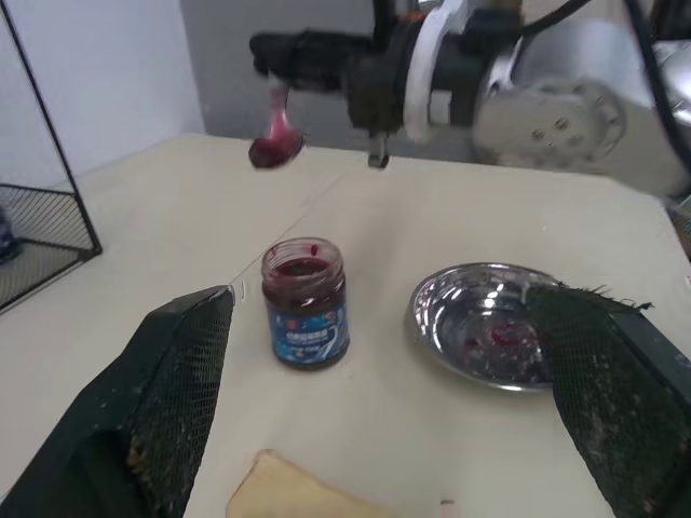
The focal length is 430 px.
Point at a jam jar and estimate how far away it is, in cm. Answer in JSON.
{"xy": [303, 285], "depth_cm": 25.3}
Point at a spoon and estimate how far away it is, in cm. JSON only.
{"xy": [272, 151], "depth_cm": 21.9}
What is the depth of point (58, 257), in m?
0.429
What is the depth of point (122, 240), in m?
0.457
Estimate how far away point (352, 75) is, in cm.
20.5
